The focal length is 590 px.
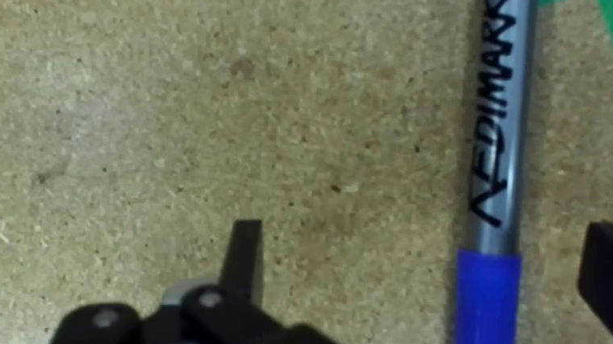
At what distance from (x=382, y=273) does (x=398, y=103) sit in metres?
0.055

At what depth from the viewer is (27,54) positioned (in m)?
0.201

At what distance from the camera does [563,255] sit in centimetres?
18.1

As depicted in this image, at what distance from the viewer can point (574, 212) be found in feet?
0.589

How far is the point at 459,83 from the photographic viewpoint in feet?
0.598

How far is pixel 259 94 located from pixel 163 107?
0.033 meters

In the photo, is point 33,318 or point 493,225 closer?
point 493,225

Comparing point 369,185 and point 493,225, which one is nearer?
point 493,225

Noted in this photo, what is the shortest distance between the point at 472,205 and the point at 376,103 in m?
0.045

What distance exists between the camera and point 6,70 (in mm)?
203

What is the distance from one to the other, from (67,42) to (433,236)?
137 millimetres

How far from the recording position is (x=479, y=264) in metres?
0.163

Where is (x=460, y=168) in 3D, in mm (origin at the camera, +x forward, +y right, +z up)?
(184, 49, 1)

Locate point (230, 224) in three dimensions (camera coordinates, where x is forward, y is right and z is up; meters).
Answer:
(0.196, -0.025, -0.017)

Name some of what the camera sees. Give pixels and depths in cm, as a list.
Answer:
- marker (500,121): 16.2 cm

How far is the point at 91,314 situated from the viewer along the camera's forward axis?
0.107 m

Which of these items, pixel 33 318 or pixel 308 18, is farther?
pixel 33 318

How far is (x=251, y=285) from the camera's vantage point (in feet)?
0.417
